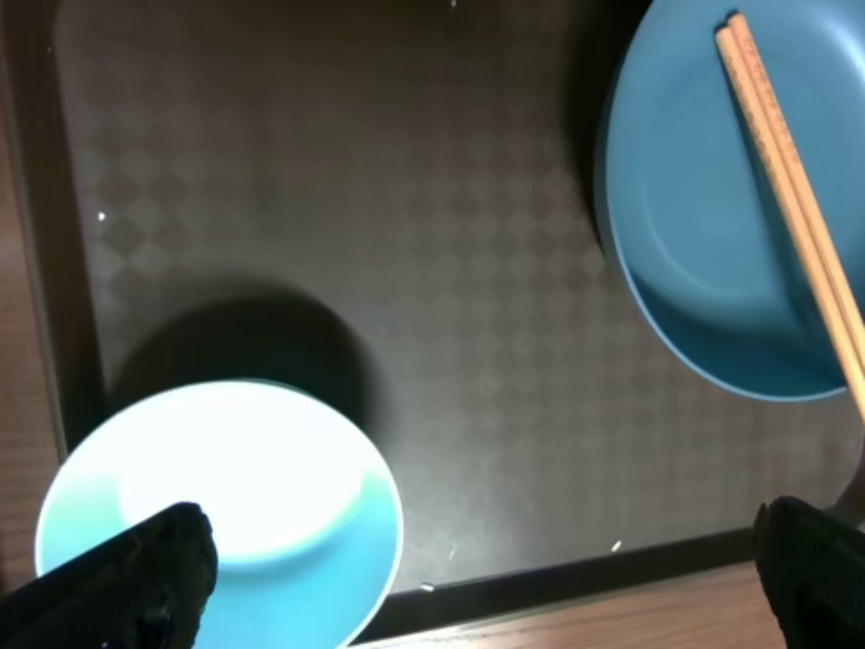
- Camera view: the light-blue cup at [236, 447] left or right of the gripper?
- left
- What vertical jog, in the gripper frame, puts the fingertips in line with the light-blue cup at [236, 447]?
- 7.9cm down
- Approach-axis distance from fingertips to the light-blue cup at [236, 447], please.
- 12.3cm
